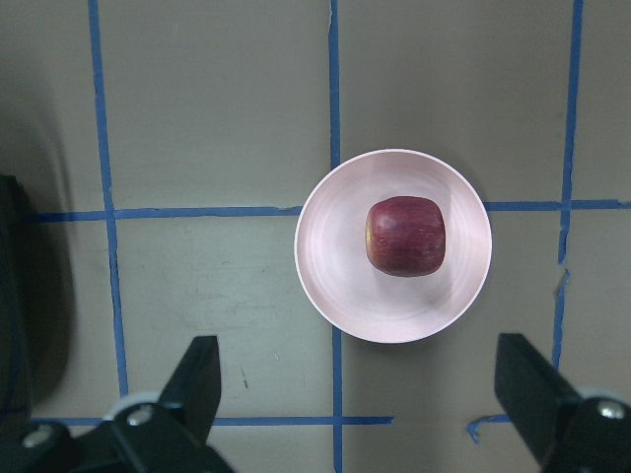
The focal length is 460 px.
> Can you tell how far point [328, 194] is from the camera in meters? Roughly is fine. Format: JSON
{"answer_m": 0.47}
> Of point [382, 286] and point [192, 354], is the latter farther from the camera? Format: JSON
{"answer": false}
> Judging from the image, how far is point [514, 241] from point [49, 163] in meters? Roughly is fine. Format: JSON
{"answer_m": 0.50}
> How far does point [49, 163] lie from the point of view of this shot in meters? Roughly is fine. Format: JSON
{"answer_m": 0.48}
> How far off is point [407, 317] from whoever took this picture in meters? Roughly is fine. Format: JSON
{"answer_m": 0.49}
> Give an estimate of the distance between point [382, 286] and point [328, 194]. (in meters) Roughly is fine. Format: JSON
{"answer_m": 0.11}
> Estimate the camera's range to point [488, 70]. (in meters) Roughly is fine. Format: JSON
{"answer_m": 0.46}
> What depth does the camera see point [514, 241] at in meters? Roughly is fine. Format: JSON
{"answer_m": 0.49}
